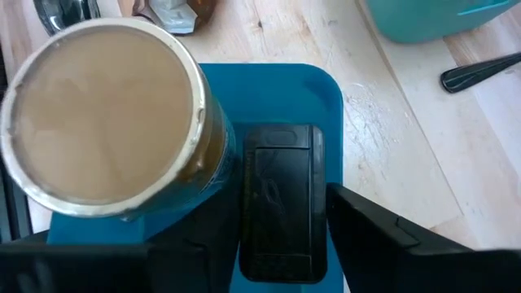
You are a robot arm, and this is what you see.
teleop check: sideways distance from claw to the blue bin located at <411, 20>? Give it in m. Positive means right.
Answer:
0.082
How would you describe where the round tan-lidded jar is, relative to the fingers, on all three gripper axes? Give it in m. Use signs: + is right and up and forward.
Answer:
(-0.049, 0.033, -0.028)
Aligning with the dark blue tray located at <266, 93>. Lateral correction? Vertical correction? Give it in m. Count right and up as positive.
Answer:
(-0.007, 0.033)
Estimate the camera's range to the dark blue tray. Give it in m.
Answer:
0.143
The blue bin located at <411, 20> — how far ahead of the fingertips along the approach axis? Give it in m.
Answer:
0.082
